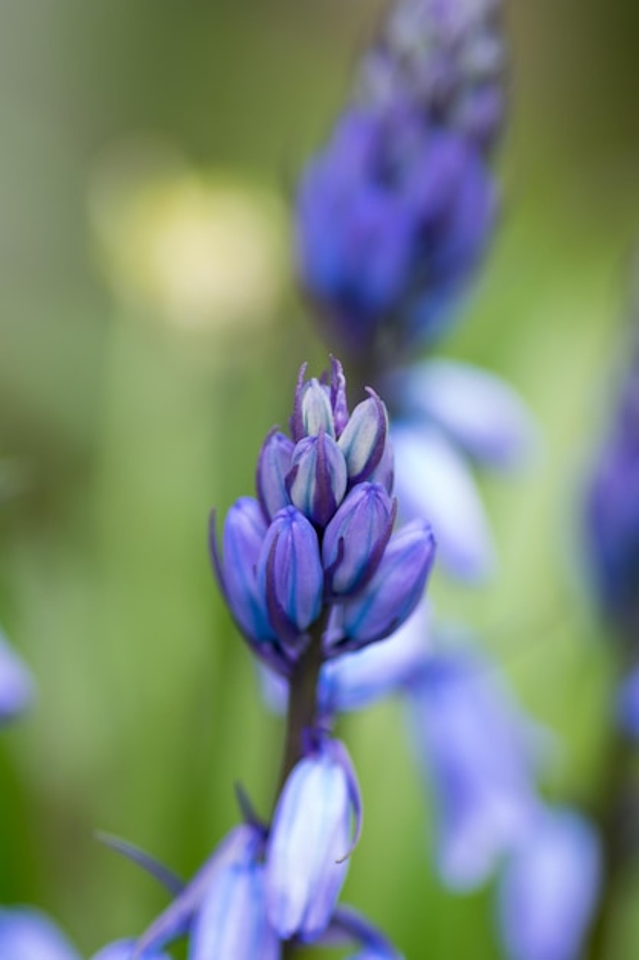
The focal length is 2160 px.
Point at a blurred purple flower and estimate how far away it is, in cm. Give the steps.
Pixel: (389, 224)
Edge pixels: (365, 353), (414, 111)
Size in the image = √((414 - 365)² + (353 - 111)²) = 247 px
Actual size ≈ 3.1 cm
Depth = focal length · actual size / size in the image = 2160 · 3.1 / 247 = 27.1 cm
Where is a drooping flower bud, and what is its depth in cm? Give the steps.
Pixel: (311, 842)
Edge pixels: (293, 934), (331, 741)
Size in the image = √((331 - 293)² + (934 - 741)²) = 197 px
Actual size ≈ 1.7 cm
Depth = focal length · actual size / size in the image = 2160 · 1.7 / 197 = 18.6 cm
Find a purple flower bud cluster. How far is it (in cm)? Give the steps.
Pixel: (322, 534)
Edge pixels: (288, 672), (340, 365)
Size in the image = √((340 - 288)² + (672 - 365)²) = 311 px
Actual size ≈ 2.7 cm
Depth = focal length · actual size / size in the image = 2160 · 2.7 / 311 = 18.8 cm
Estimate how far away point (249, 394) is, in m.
0.381
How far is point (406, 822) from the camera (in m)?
0.330
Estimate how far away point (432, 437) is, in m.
0.283
